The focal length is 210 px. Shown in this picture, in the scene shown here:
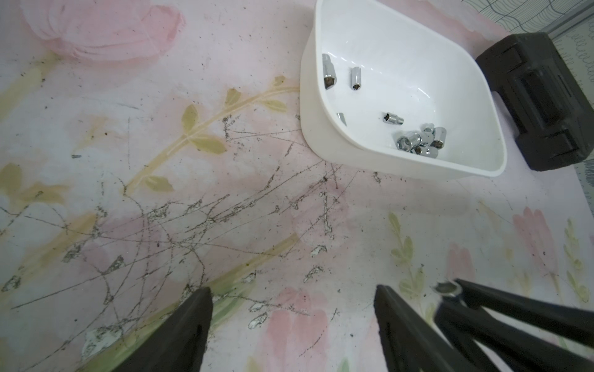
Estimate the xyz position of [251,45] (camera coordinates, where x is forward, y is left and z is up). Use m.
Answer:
(0.226, 0.046, 0.138)

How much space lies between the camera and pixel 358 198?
0.740 feet

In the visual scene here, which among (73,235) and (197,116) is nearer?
(73,235)

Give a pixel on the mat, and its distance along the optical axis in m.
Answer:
(225,210), 0.173 m

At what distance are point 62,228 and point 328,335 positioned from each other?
0.20 metres

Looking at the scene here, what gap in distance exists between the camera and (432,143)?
0.28m

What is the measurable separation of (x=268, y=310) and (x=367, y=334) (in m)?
0.10

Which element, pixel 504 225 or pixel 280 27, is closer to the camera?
pixel 280 27

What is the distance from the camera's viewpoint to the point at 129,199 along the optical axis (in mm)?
151

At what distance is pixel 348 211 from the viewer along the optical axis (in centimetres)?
21.7

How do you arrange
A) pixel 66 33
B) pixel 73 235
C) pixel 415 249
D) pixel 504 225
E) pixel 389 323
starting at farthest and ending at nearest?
pixel 504 225 → pixel 415 249 → pixel 66 33 → pixel 73 235 → pixel 389 323

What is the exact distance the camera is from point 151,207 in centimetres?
15.4

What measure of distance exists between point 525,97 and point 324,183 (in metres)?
0.42

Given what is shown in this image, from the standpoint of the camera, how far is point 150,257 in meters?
0.15

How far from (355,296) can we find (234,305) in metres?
0.11

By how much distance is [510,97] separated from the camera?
0.38m

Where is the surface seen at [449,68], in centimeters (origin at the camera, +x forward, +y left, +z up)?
(27.5, -20.7, 13.9)

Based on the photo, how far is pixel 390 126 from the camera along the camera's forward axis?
270mm
